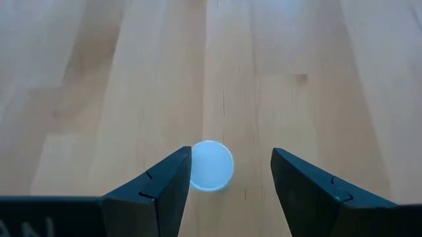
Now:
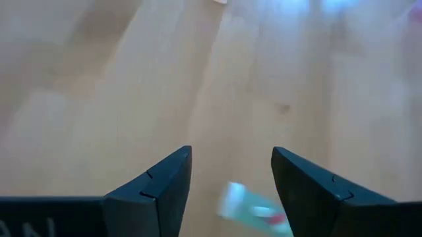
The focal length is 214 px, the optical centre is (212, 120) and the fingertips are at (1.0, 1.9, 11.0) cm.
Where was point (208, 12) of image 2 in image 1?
[191, 4]
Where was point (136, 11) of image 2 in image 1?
[121, 24]
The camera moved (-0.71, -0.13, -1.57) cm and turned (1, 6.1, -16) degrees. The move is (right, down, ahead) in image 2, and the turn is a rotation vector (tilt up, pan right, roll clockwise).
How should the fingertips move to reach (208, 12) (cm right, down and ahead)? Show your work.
In image 1: (191, 4)
Lens distortion: small
Without the rotation = (191, 4) rotated by (-1, -6.1, 16) degrees = (201, 3)
Parallax in y = 3 - 12 = -9 px, too small to triangulate
Depth by eye ~ 25.2 cm
Right of the camera ~ -0.6 cm
Down from the camera ~ -12.9 cm
From the fingertips = (right, down, depth) - fingertips = (-0.6, -12.9, 25.2) - (1.0, 1.9, 11.0) = (-1.6, -14.8, 14.2) cm
Would the fingertips close on that exact spot? no
